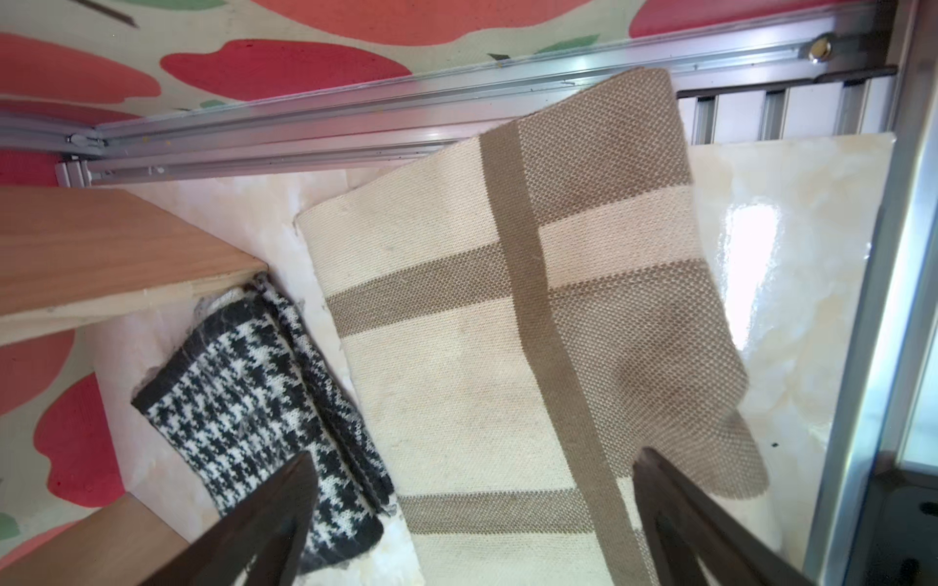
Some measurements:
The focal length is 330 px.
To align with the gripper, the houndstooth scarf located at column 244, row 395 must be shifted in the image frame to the right.
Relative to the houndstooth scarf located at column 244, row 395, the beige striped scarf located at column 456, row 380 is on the right in the image.
